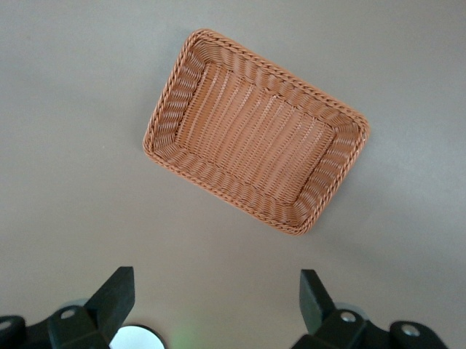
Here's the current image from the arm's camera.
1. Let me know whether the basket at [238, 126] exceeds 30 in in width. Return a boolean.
false
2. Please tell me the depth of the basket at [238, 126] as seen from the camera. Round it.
About 21 in from the camera.
